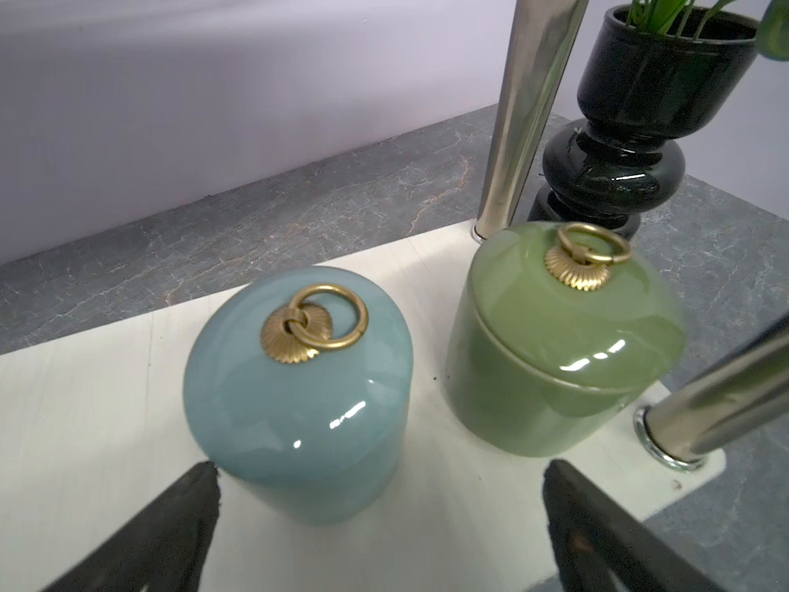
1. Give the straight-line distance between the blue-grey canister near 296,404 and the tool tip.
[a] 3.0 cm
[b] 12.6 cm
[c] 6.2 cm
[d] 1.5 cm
a
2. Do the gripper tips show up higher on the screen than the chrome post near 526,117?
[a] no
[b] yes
a
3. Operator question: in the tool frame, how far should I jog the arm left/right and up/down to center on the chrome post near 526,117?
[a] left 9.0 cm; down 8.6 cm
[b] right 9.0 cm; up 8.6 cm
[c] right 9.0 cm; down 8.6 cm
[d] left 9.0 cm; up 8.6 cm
b
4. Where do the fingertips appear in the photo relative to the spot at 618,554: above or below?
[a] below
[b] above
b
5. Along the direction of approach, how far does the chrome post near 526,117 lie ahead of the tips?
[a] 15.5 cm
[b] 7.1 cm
a
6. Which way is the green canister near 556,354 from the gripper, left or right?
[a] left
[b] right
b
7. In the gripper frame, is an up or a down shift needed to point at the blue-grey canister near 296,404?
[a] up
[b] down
a
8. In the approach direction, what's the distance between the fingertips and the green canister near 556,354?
2.5 cm
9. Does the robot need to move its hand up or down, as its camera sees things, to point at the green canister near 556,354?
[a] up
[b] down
a
